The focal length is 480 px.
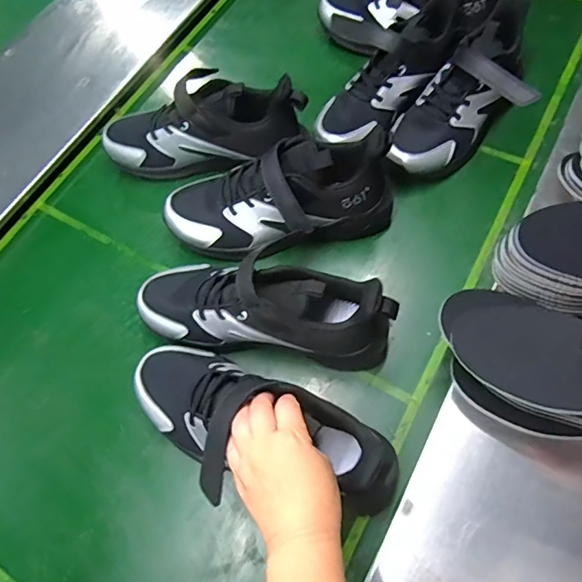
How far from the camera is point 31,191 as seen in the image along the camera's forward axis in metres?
0.633

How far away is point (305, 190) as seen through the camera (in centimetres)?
49.1

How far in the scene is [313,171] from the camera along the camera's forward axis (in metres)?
0.484

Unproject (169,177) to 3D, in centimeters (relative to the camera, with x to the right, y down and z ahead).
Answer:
(-15.4, -14.5, 60.9)

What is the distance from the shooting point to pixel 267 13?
0.744 meters

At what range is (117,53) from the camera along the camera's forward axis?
0.703m

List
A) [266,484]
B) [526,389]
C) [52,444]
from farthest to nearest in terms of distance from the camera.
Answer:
[52,444] → [526,389] → [266,484]

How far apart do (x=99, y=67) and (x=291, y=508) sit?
0.655m

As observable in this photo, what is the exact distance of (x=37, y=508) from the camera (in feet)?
1.535

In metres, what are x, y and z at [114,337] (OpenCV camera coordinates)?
(-0.201, 0.053, 0.546)

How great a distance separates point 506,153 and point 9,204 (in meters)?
0.638

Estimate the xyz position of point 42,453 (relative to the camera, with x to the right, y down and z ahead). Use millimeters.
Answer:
(-254, 166, 488)

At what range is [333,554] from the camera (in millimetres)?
308

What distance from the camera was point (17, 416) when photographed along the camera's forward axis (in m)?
0.506

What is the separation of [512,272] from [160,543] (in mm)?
409

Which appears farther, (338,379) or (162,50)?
(162,50)

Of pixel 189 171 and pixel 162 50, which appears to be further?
pixel 162 50

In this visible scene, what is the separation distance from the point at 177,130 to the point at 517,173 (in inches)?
16.16

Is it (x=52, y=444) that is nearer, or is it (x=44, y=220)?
(x=52, y=444)

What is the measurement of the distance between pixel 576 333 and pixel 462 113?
29.5 cm

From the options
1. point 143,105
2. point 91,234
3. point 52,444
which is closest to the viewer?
point 52,444

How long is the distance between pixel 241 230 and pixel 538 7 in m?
0.578

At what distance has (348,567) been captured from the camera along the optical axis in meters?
0.416
